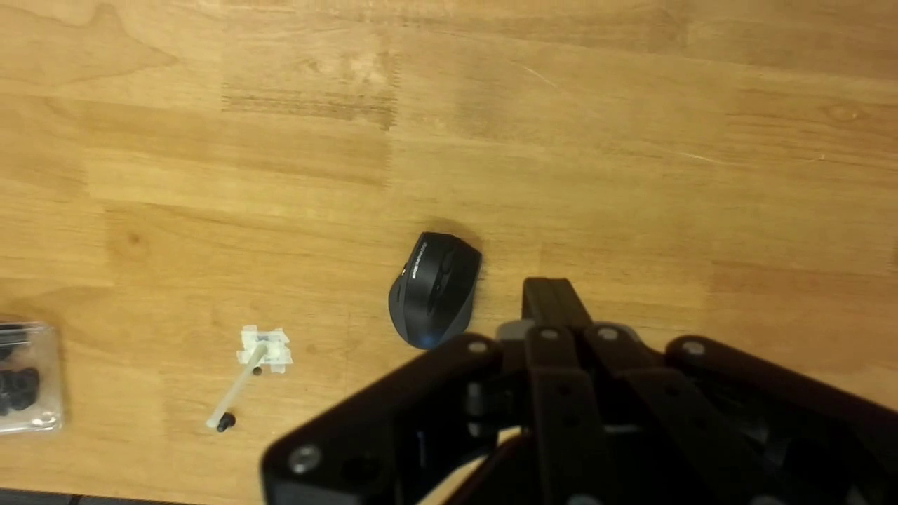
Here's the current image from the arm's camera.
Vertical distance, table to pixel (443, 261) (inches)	1.2
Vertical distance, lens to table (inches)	16.4
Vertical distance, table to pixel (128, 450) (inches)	0.0
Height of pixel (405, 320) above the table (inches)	1.1
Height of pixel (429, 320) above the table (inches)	1.2
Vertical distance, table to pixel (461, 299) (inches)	1.2
